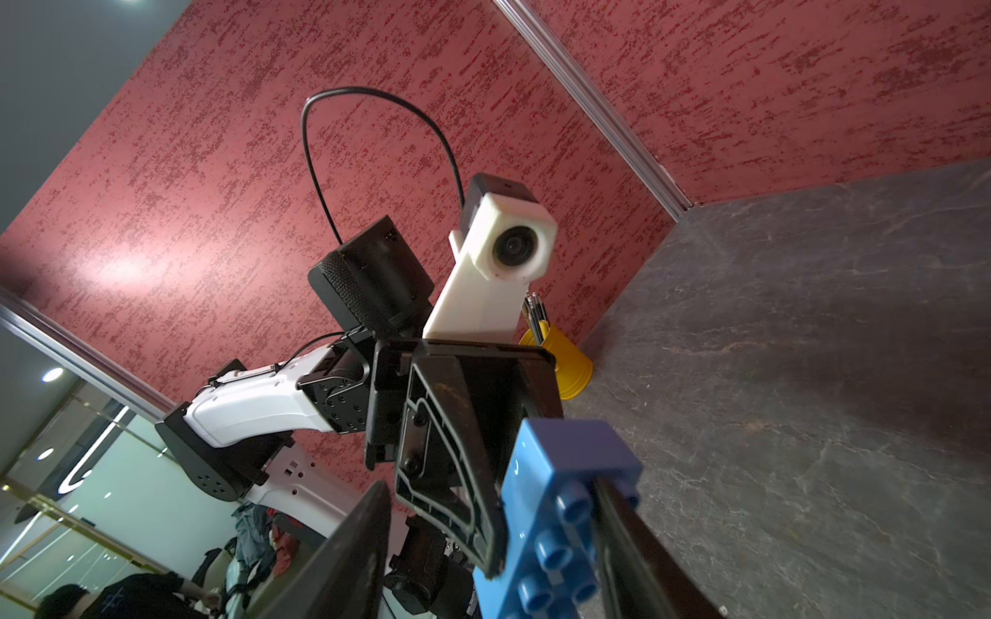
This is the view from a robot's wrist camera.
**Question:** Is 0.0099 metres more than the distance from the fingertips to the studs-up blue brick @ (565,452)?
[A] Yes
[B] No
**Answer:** [B]

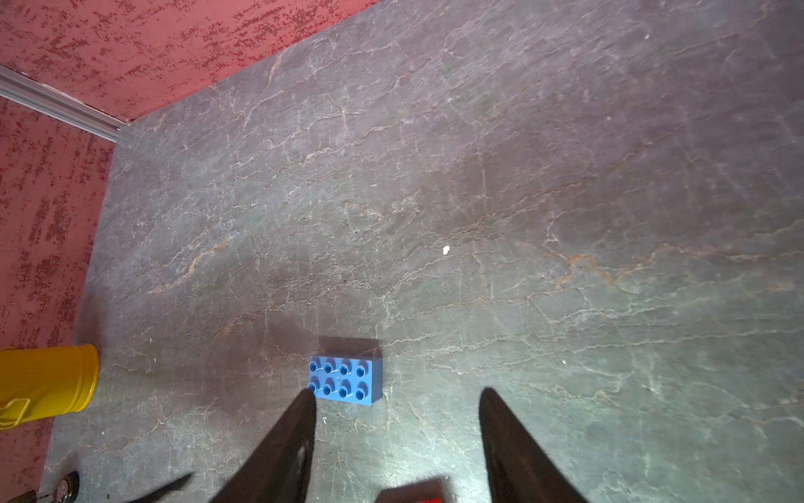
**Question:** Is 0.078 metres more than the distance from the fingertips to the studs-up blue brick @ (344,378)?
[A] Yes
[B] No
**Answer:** [B]

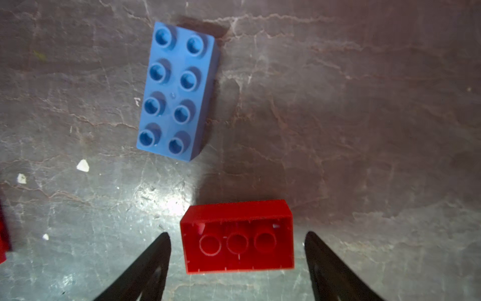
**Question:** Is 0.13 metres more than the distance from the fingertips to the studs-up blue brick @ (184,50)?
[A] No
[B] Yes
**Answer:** [B]

